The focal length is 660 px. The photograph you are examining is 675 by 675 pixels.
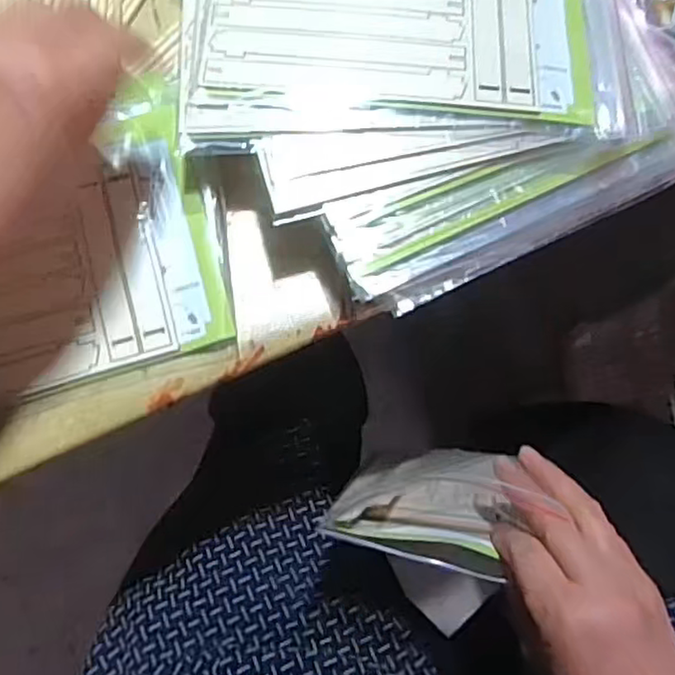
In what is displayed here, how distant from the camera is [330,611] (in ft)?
1.63

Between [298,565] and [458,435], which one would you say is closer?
[298,565]

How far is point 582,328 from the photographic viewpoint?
1044 millimetres

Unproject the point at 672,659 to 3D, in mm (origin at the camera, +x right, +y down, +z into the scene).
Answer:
(158, 148, 343)

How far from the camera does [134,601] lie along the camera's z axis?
0.51 metres

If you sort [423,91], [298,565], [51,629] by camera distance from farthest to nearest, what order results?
[51,629]
[298,565]
[423,91]

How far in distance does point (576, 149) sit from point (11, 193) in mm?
278

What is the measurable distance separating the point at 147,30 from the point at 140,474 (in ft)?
2.34

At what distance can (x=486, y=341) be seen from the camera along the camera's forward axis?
3.273ft

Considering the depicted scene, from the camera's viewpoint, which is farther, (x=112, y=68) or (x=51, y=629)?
(x=51, y=629)

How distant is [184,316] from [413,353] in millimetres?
705

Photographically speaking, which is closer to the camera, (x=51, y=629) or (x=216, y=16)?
(x=216, y=16)

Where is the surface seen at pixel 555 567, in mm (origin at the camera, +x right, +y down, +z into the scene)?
(108, 111, 352)

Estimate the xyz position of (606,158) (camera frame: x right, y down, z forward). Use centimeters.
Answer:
(15.0, -10.1, 35.8)

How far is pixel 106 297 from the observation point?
0.35m

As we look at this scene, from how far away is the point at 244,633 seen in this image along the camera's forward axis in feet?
1.59

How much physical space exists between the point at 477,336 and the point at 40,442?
75.6 cm

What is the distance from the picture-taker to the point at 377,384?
1015 mm

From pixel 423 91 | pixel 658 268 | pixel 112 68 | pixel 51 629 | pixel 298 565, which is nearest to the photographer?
pixel 112 68

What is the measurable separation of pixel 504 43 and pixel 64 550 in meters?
0.91

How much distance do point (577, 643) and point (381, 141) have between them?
10.15 inches

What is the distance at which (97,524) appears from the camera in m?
0.97

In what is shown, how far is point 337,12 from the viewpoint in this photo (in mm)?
339
